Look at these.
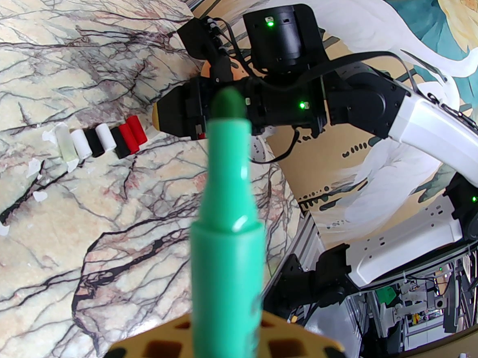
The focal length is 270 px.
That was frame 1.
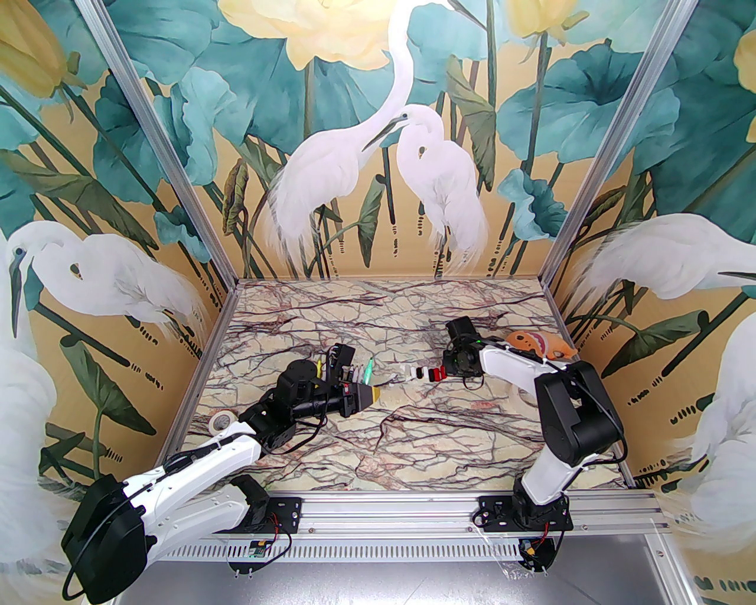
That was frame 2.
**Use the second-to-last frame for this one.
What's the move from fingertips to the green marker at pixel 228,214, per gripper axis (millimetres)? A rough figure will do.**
right 5, up 57, back 22

